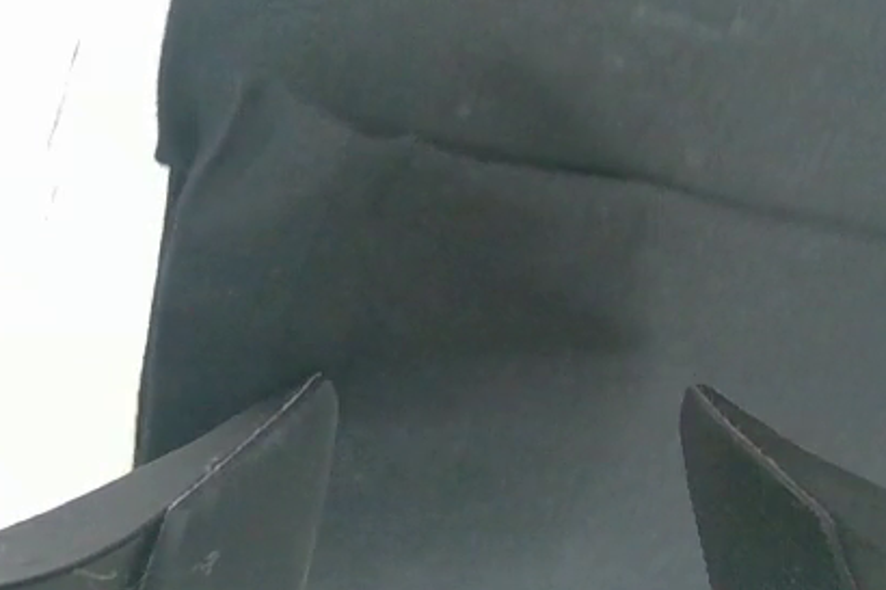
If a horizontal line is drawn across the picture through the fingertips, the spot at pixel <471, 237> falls above it.
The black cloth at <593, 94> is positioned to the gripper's right.
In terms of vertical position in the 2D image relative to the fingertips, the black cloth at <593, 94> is further up.
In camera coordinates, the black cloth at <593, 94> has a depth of 0.14 meters.
